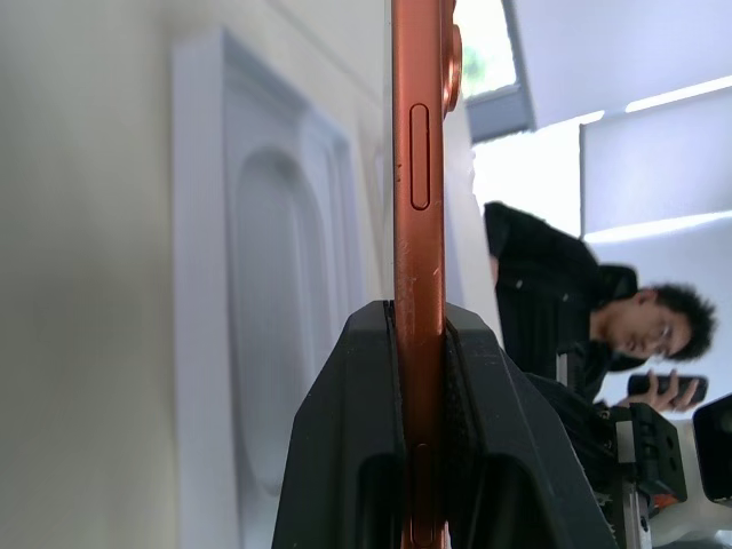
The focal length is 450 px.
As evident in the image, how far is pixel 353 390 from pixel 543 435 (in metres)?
0.03

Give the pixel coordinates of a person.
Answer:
(572, 310)

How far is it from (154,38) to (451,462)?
143mm

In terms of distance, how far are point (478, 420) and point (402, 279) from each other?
0.03 meters

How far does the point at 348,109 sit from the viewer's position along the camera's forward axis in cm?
26.4

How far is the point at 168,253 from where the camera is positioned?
5.07 inches

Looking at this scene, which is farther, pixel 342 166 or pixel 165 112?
pixel 342 166

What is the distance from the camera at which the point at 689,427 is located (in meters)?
0.21

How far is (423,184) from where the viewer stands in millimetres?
76

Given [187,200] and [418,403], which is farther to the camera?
[187,200]

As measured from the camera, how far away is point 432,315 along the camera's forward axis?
0.07 meters

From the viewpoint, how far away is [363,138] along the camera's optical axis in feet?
0.91

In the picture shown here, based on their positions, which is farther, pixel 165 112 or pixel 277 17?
pixel 277 17

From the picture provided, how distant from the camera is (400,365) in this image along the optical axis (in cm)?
7.4

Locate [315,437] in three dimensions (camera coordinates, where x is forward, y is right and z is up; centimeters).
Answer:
(6.0, -0.7, -2.2)

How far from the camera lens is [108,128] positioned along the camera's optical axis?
11.6 centimetres

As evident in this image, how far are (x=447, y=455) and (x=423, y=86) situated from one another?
61 millimetres

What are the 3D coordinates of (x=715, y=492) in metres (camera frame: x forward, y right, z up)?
(0.183, 0.144, -0.089)
